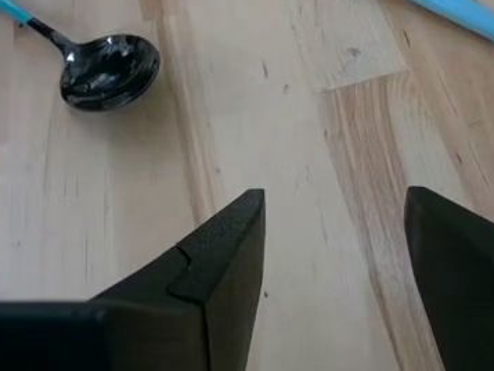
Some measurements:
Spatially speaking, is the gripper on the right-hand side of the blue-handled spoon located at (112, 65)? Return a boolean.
true

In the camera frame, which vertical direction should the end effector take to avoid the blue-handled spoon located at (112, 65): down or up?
down

